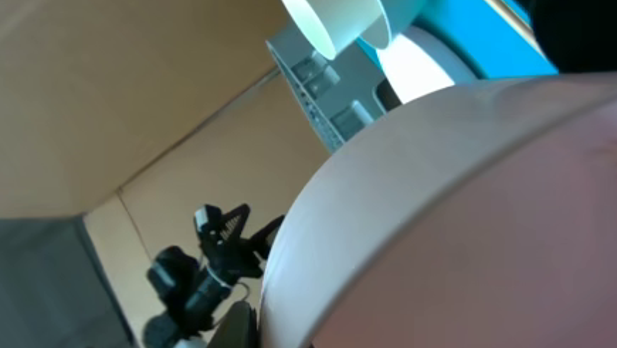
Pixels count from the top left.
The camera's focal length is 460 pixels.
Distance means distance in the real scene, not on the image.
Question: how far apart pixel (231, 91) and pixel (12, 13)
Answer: Roughly 0.582 m.

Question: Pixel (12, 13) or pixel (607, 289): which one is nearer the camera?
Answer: Should be pixel (607, 289).

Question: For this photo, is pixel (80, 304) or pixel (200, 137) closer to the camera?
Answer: Pixel (200, 137) is closer to the camera.

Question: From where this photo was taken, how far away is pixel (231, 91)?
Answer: The camera is 1.044 m from pixel (231, 91).

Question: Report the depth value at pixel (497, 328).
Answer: 0.141 m or so.

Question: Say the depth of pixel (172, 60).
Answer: Roughly 0.778 m from the viewpoint.

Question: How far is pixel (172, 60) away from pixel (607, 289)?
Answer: Around 0.754 m, point to point.

